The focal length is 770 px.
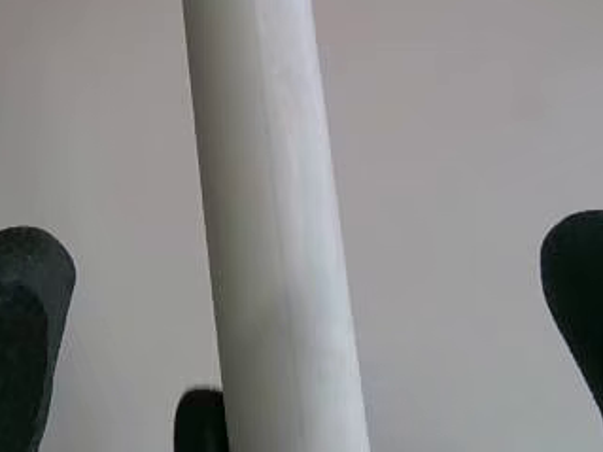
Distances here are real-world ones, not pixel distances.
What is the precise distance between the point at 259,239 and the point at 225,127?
0.051 ft

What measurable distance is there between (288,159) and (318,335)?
2.3 cm

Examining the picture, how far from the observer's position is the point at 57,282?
9.2 cm

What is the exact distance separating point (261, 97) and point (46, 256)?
0.034 meters

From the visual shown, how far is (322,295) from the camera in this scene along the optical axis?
0.099 m

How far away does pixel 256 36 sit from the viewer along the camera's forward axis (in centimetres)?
10.0

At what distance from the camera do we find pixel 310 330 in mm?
98

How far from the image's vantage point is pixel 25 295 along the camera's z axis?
82 millimetres

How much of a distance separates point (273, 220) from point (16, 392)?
0.036 meters

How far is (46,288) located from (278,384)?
3.0cm

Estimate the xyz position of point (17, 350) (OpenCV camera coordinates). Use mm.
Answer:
(-30, 13, 81)

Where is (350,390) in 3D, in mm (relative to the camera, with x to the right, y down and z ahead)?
(6, 21, 102)

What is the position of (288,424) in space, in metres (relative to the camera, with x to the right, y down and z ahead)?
(-0.002, 0.024, 0.096)

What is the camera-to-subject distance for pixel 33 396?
0.085 metres

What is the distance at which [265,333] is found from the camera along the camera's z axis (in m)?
0.096

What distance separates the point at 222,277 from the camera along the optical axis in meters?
0.098

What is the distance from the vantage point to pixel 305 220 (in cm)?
10.0

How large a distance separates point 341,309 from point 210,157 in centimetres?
2.6
